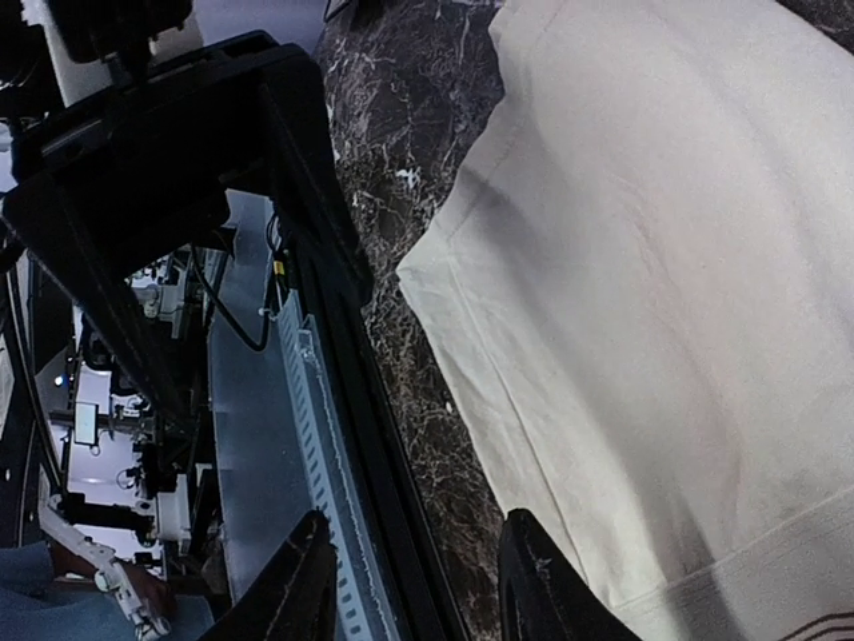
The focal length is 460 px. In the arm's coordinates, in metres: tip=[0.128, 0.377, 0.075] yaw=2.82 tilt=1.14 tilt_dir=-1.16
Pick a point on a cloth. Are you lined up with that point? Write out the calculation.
Cloth: at (627, 283)
Where the gripper would land if lowered straight down: (416, 552)
Error right in the image ≈ 0.023 m
Error up in the image ≈ 0.071 m
Image right, in the arm's axes = (cos(yaw), sin(yaw)) = (cos(2.82), sin(2.82)) = (-0.949, 0.316)
Image up, in the arm's axes = (-sin(yaw), cos(yaw)) = (-0.316, -0.949)
Move = error right * image right + error up * image up = 0.023 * (-0.949, 0.316) + 0.071 * (-0.316, -0.949) = (-0.044, -0.060) m
New position = tip + move = (0.128, 0.377) + (-0.044, -0.060) = (0.084, 0.317) m
Length of the move = sqrt((-0.044)^2 + (-0.060)^2) = 0.074 m
Lined up (within 0.02 m)? 0.074 >= 0.02, so no
